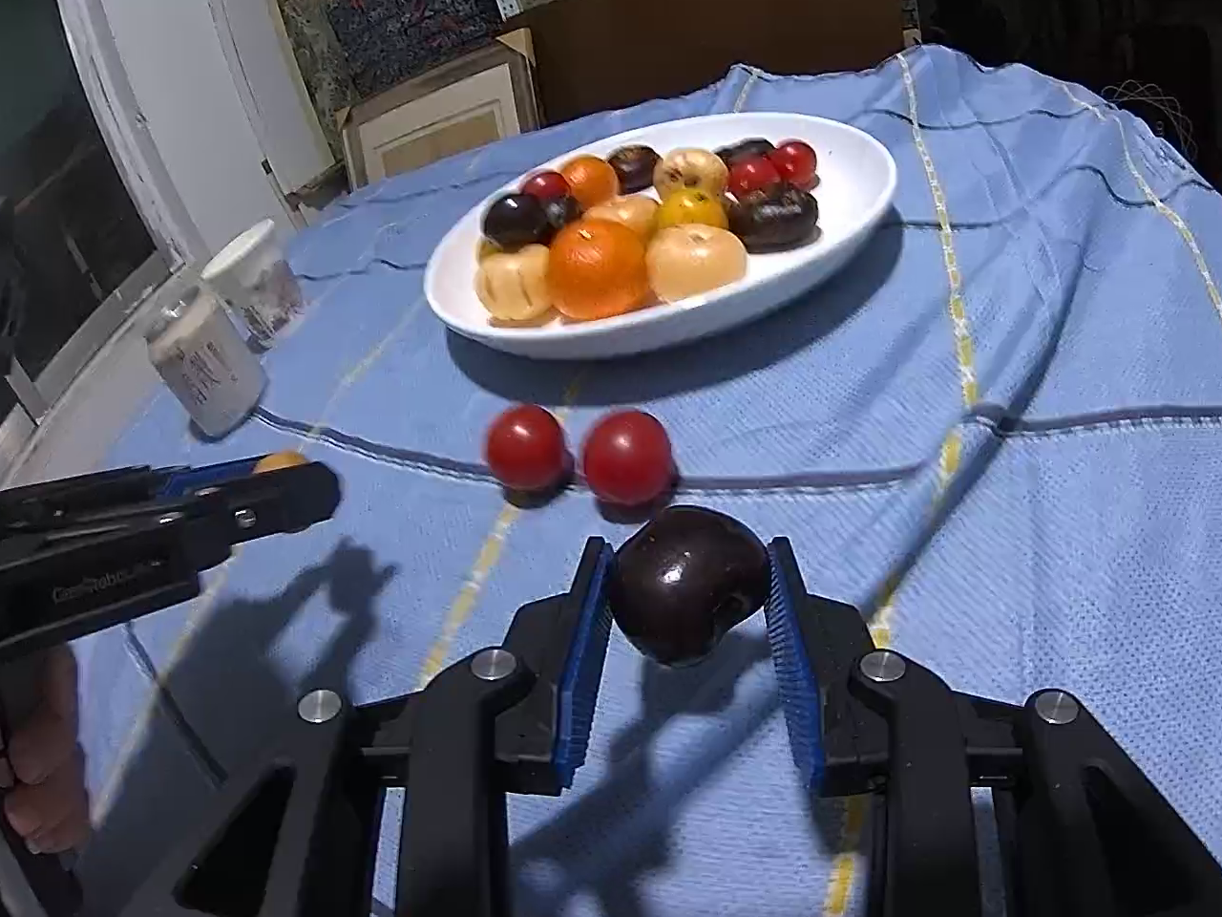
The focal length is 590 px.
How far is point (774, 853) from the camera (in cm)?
10.6
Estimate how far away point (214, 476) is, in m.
0.142
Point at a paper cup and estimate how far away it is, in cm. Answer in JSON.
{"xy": [252, 281], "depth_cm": 34.4}
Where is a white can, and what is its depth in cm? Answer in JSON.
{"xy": [206, 367], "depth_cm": 28.1}
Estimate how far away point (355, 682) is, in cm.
16.1
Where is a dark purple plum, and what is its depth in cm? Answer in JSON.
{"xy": [688, 586], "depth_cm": 10.4}
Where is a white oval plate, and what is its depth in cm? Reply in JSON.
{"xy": [864, 162], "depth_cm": 29.4}
